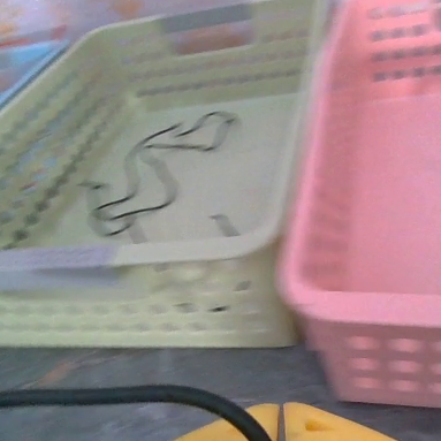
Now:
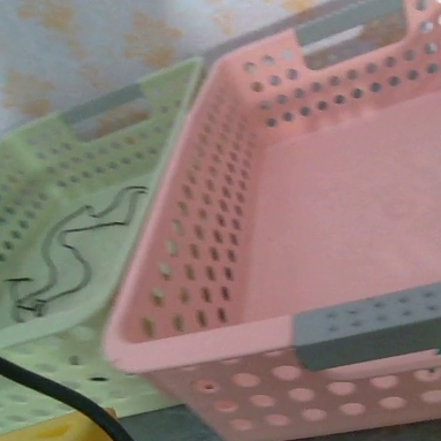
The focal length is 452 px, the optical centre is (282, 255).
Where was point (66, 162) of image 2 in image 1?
[151, 73]
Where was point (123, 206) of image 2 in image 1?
[206, 131]
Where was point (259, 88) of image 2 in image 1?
[377, 37]
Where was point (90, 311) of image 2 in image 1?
[253, 245]
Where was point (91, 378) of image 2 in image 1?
[214, 307]
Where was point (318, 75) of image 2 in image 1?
out of view
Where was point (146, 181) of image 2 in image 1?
[236, 109]
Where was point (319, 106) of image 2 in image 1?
[435, 70]
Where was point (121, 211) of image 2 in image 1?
[204, 135]
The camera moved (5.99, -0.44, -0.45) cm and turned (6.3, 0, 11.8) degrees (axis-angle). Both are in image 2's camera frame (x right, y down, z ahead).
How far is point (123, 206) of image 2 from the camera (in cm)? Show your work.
Match in image 1: (206, 131)
Lens distortion: small
With the camera's turn undone = (206, 131) rotated by (-6.3, 0, -11.8) degrees = (189, 200)
Disparity in x = 189 - 123 = 66 px
Pixels from centre = 189 - 282 = -93 px
Depth = (focal length × move right - pixels from centre × move ahead) / disparity = (452 × 5.99 - (-93) × (-0.45)) / 66 = (2707.48 - 41.85) / 66 = 2665.63 / 66 = 40.4 cm
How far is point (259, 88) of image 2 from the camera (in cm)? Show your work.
Match in image 1: (377, 37)
Lens distortion: small
With the camera's turn undone = (377, 37) rotated by (-6.3, 0, -11.8) degrees = (333, 81)
Disparity in x = 333 - 259 = 74 px
Pixels from centre = 333 - 282 = 51 px
Depth = (focal length × move right - pixels from centre × move ahead) / disparity = (452 × 5.99 - 51 × (-0.45)) / 74 = (2707.48 - (-22.95)) / 74 = 2730.43 / 74 = 36.9 cm
